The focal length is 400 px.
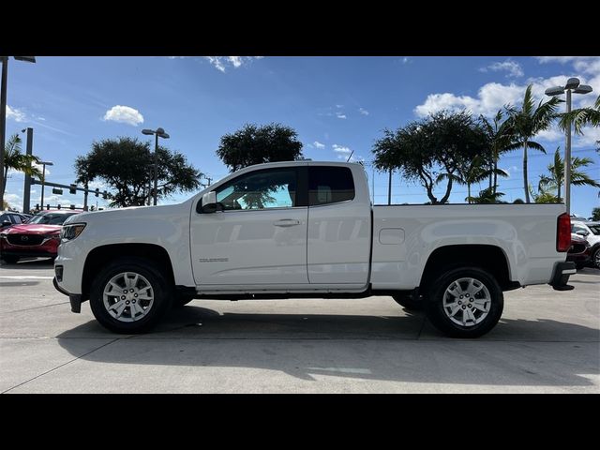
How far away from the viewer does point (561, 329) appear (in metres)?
5.64

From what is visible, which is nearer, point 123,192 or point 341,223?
point 341,223

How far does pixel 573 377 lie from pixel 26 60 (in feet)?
66.5

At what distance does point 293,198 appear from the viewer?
5.05 meters

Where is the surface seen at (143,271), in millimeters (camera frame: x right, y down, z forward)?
(-1905, 566, 4887)

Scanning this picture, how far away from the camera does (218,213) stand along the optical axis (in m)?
4.95

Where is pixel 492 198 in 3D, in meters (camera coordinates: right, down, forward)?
(10.20, -1.41, 21.19)

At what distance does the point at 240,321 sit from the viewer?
19.3 feet

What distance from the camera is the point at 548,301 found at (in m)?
7.82

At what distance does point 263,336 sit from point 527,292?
6.67 m

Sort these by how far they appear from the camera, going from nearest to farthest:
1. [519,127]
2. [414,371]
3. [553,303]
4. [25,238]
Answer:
[414,371], [553,303], [25,238], [519,127]

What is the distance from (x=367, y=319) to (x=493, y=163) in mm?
20640

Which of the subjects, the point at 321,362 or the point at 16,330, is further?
the point at 16,330

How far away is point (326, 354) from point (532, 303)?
526cm

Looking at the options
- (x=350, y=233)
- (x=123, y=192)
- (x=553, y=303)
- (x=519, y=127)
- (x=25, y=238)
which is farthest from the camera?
(x=123, y=192)

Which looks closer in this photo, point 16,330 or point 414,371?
point 414,371

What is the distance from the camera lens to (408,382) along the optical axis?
3584mm

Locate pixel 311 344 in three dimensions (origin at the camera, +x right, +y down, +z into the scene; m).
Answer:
(0.14, 1.41, 4.73)

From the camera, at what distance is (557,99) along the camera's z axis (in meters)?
18.1

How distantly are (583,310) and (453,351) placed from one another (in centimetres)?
403

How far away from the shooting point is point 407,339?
4.96 m

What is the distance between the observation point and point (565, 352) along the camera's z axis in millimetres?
4578

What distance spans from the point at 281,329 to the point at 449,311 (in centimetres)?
217
